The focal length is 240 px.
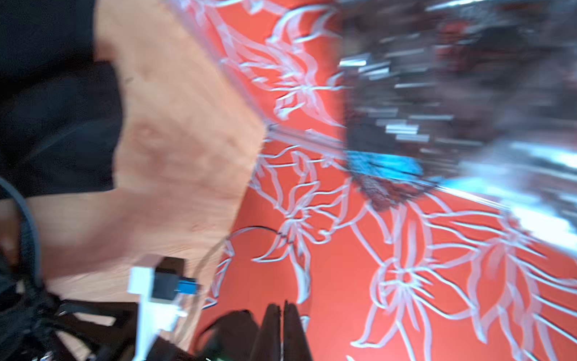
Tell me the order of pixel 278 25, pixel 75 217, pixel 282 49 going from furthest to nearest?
pixel 282 49
pixel 278 25
pixel 75 217

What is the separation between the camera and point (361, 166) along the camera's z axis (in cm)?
23.4

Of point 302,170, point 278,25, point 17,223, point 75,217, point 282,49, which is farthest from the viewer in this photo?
point 302,170

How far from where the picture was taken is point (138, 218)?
1.178 ft

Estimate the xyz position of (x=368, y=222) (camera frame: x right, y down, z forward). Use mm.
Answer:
(212, 106, 672)

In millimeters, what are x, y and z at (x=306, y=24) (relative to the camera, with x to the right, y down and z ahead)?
(22, -191, 319)

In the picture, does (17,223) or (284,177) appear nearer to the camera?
(17,223)

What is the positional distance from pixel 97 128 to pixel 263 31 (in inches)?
9.92

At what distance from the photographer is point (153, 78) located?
1.041 ft

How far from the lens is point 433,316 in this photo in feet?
1.96

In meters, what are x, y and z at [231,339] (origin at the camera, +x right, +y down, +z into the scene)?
(-0.059, 0.151, 0.245)

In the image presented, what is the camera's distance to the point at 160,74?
1.069 ft

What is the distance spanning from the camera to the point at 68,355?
25.0 cm

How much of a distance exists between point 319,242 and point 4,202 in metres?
0.61

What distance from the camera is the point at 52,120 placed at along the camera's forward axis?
21.7 cm

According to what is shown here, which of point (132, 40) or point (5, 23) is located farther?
point (132, 40)

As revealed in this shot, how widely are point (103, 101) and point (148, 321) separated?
22.2 cm

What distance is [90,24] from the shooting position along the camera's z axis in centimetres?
22.1

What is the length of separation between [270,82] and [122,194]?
1.086 feet

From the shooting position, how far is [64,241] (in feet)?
0.88

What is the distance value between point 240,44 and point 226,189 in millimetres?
305

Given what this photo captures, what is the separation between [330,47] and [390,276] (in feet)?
1.75

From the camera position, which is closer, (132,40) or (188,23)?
(132,40)
